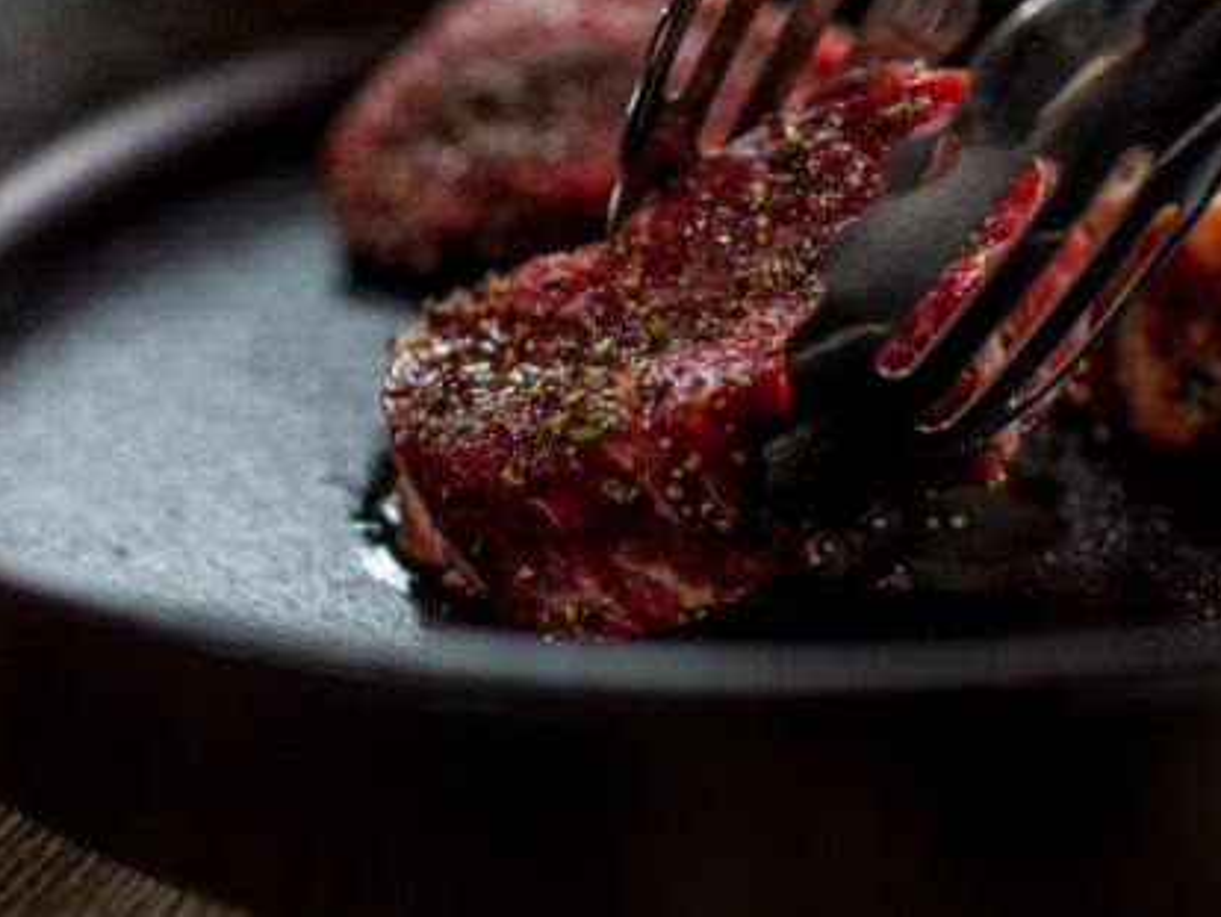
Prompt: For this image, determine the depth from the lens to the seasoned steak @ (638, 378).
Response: Its depth is about 36.6 centimetres.

